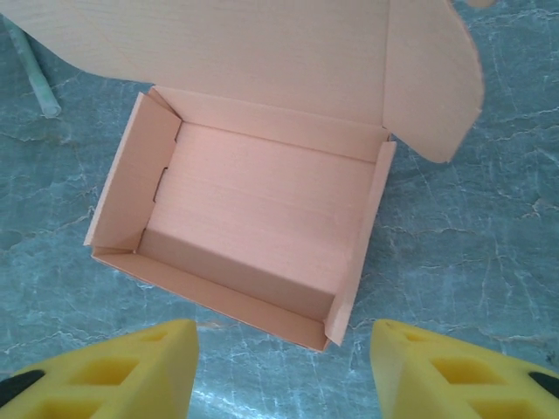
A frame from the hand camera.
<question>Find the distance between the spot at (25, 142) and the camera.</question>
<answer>286 mm</answer>
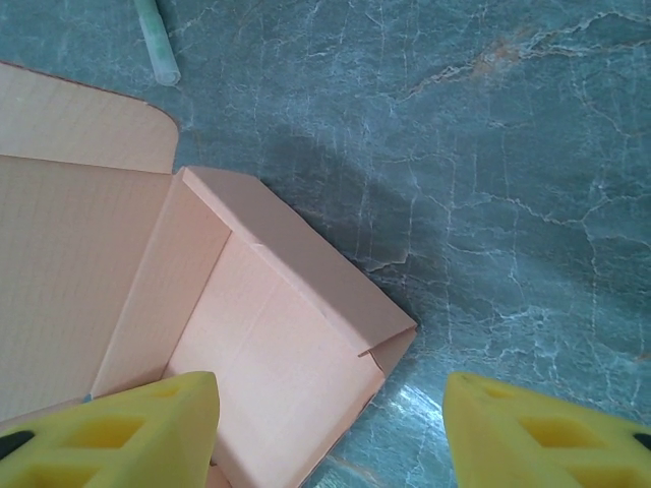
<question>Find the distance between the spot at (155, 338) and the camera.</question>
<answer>205 mm</answer>
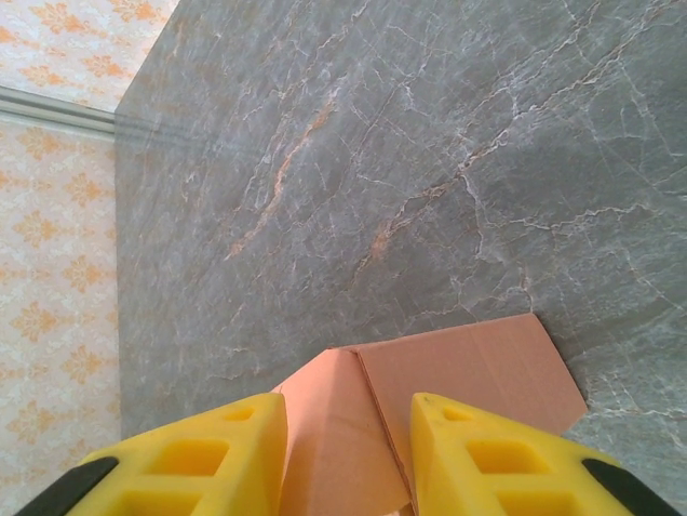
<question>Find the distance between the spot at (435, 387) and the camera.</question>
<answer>114 mm</answer>
